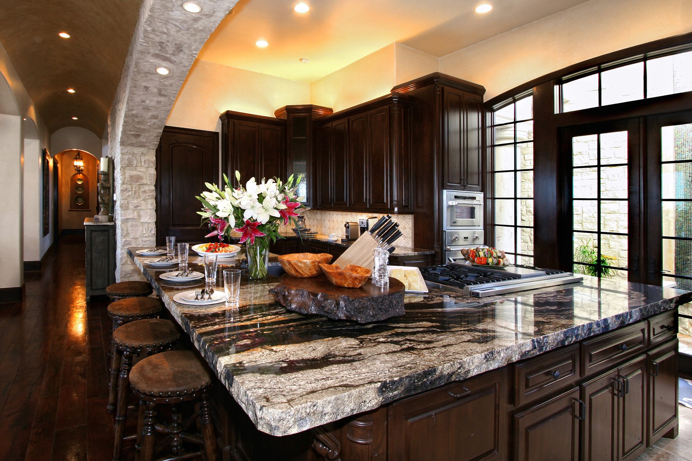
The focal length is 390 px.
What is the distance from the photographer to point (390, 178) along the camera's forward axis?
465 centimetres

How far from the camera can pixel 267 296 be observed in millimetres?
1782

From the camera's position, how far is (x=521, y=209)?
14.6ft

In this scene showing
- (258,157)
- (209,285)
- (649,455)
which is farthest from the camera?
(258,157)

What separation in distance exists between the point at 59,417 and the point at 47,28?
422 cm

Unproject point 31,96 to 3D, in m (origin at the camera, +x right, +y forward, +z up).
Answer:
(-5.26, 6.55, 2.24)

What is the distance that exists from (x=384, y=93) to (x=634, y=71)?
2.64 m

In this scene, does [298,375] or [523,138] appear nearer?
[298,375]

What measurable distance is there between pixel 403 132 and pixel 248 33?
2.19 m

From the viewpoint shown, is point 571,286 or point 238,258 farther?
point 238,258

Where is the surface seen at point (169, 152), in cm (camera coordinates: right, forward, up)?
(-240, 532, 106)

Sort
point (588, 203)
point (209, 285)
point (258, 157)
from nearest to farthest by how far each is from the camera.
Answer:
point (209, 285) → point (588, 203) → point (258, 157)

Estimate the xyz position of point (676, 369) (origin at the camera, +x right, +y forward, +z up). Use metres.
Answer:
(1.79, 2.12, -0.75)

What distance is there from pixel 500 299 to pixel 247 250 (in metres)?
1.38

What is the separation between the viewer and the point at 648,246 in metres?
3.39

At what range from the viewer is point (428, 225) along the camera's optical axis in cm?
451

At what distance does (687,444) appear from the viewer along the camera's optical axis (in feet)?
7.25

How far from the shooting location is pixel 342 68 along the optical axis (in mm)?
5836

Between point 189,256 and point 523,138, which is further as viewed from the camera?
point 523,138

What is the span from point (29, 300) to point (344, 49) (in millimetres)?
5496

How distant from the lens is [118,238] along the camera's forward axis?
516cm

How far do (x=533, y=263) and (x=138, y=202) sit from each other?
4811 mm

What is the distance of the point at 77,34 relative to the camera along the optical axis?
177 inches
